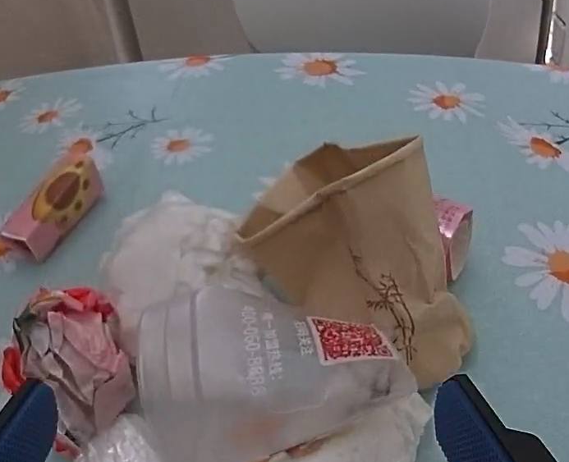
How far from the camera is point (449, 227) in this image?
200 mm

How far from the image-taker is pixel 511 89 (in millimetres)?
339

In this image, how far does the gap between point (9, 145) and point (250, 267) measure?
27.5 cm

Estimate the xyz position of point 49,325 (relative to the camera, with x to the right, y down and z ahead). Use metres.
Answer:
(-0.080, 0.032, 0.159)

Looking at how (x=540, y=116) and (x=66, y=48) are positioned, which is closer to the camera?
(x=540, y=116)

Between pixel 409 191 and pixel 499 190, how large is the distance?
0.133 meters

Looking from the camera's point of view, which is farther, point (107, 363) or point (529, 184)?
point (529, 184)

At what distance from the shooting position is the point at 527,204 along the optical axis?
0.250m

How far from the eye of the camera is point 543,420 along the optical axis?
0.540 feet

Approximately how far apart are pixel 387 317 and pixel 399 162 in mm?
50

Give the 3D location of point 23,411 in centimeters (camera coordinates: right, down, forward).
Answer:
(-5.4, 3.8, 9.0)

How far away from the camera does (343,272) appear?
16.9cm

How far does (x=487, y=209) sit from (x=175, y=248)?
16.2cm

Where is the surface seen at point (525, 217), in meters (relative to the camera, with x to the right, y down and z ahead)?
(0.126, -0.008, 0.243)

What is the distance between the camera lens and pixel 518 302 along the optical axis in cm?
20.6

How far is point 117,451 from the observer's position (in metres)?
0.154

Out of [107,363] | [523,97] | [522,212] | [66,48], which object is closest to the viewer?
[107,363]

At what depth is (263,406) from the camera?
12.2 centimetres

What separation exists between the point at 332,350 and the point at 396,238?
1.85 inches

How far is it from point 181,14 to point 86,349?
1.150 m

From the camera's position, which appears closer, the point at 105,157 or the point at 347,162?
the point at 347,162

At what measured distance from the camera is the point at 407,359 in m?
0.168

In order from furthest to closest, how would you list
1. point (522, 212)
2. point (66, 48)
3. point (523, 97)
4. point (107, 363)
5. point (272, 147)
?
point (66, 48) → point (523, 97) → point (272, 147) → point (522, 212) → point (107, 363)
